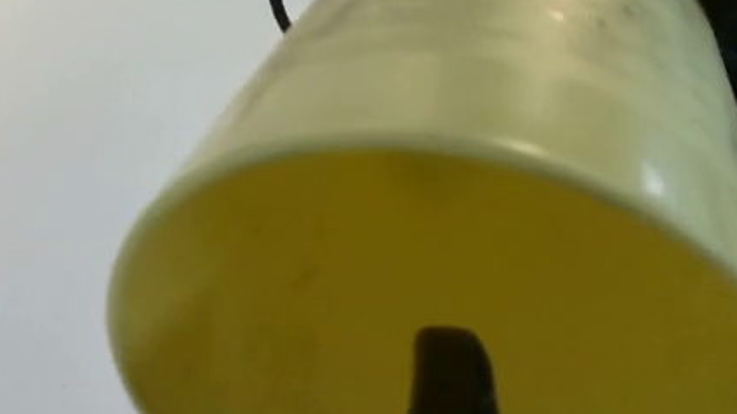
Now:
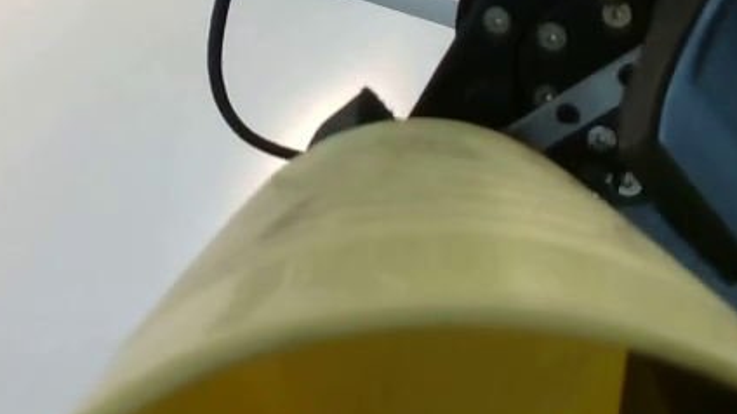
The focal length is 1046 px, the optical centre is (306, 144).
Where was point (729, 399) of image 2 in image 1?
on the gripper
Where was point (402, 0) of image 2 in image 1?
out of view
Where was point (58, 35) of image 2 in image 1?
out of view
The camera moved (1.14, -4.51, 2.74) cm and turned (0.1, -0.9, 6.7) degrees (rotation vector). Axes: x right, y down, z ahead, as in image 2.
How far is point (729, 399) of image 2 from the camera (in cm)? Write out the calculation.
Match in image 1: it moves with the camera, so can't triangulate
Depth by eye: about 9.3 cm
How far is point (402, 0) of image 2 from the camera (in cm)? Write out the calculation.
Match in image 1: out of view, so can't triangulate
Depth by eye: about 106.1 cm
